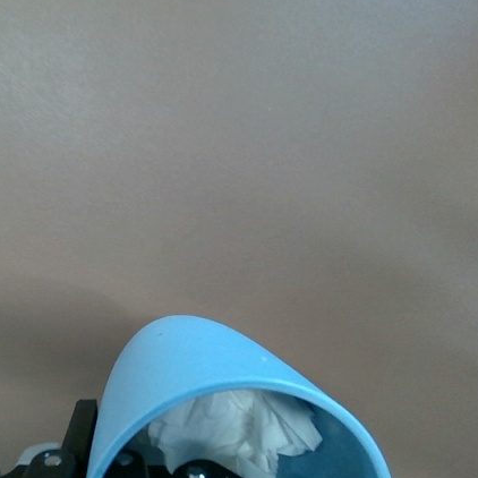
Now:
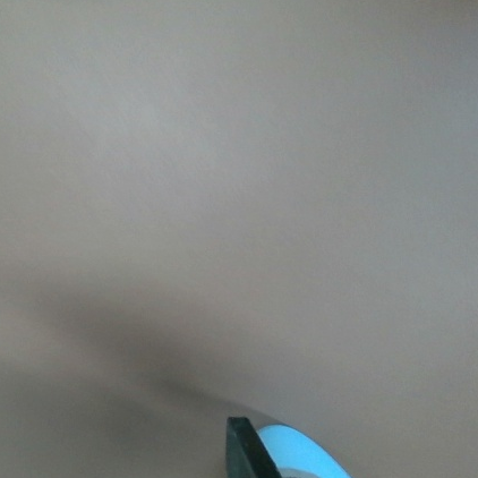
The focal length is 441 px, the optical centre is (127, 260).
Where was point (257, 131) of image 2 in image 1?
out of view
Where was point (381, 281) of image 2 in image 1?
[323, 33]
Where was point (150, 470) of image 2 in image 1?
[23, 357]
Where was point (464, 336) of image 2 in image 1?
[431, 109]
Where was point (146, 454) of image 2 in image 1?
[14, 332]
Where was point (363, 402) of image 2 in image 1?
[314, 215]
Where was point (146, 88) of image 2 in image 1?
out of view
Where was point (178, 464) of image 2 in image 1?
[65, 341]
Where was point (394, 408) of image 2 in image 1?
[354, 218]
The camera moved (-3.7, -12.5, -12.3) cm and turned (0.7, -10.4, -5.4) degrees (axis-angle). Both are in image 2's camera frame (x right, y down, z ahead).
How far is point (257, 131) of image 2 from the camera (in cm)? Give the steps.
Match in image 1: out of view, so can't triangulate
Depth ~ 33.1 cm
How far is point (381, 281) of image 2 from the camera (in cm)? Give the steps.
Match in image 1: (323, 33)
Lens distortion: small
With the camera's turn undone = (323, 33) rotated by (-0.7, 10.4, 5.4) degrees = (450, 40)
Shift in y = 40 - 281 = -241 px
Pixels from centre = 40 - 260 = -220 px
Depth = (focal length * move down - pixels from centre * move ahead) / shift = (441 * (-12.5) - (-220) * (-12.3)) / (-241) = (-5512.5 - 2706) / (-241) = -8218.5 / (-241) = 34.1 cm
